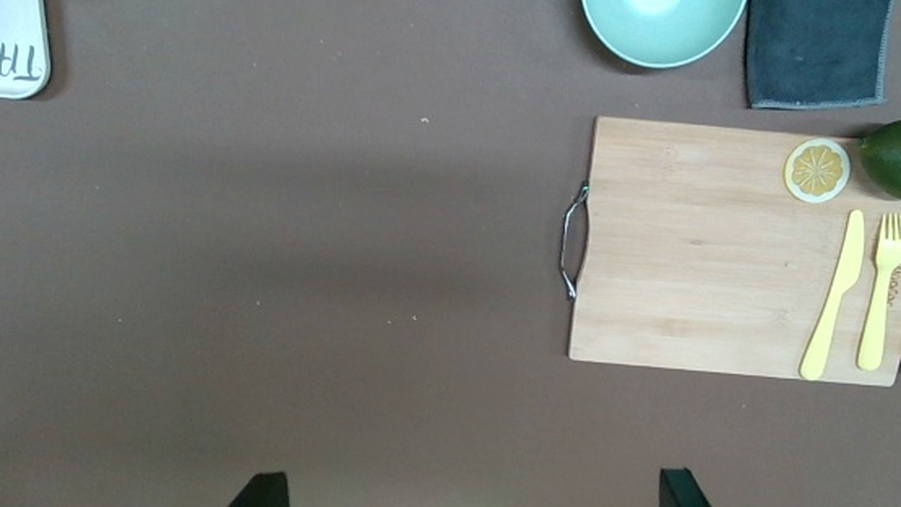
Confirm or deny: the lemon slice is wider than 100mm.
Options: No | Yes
No
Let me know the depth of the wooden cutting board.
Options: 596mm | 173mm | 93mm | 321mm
596mm
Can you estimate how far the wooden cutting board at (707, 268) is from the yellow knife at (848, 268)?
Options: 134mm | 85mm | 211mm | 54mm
134mm
